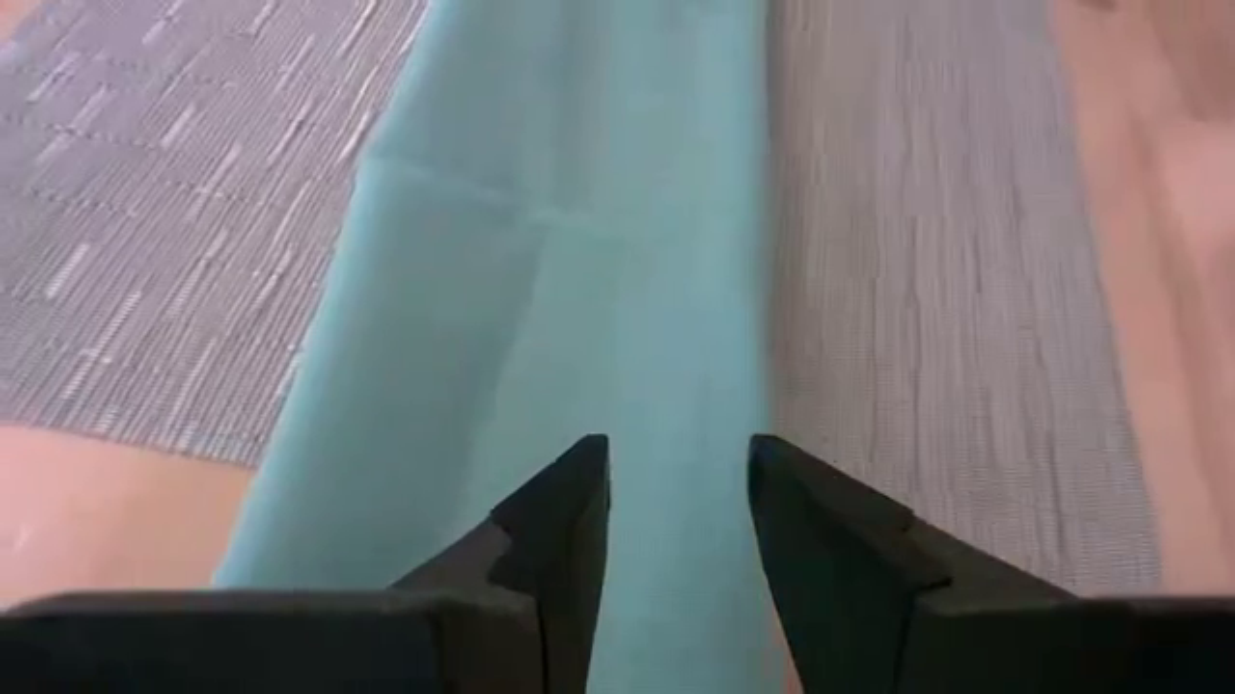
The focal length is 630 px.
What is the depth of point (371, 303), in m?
0.173
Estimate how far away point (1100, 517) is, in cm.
16.8
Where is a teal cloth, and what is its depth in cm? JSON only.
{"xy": [543, 309], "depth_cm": 18.1}
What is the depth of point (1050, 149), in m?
0.232
